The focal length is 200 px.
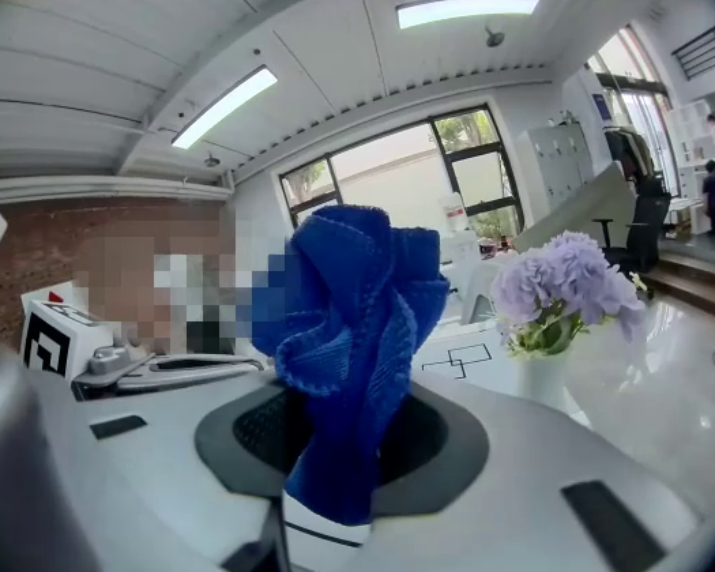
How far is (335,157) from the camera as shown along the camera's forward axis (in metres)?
2.931

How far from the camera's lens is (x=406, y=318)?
75mm

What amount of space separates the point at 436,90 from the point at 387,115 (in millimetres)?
753

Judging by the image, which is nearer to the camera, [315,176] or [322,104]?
[322,104]

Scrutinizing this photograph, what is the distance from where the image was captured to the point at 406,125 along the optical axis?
2.520 meters

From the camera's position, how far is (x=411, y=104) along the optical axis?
2110 mm

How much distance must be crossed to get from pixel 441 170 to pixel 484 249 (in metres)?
1.298

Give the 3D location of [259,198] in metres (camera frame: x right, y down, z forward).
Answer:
(-1.690, -1.497, 3.126)

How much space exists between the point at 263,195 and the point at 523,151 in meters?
3.900

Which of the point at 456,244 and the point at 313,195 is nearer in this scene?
the point at 456,244

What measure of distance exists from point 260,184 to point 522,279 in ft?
12.490

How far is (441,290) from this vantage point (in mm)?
85

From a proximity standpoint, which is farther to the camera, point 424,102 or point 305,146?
point 305,146

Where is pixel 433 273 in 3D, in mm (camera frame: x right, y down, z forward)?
(33, -5, 87)

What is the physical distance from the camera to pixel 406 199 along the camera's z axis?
2.911 metres

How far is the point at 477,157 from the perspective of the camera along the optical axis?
2.437 m

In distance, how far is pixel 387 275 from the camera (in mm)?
80

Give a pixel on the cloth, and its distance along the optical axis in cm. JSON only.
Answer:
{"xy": [354, 327], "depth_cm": 7.9}
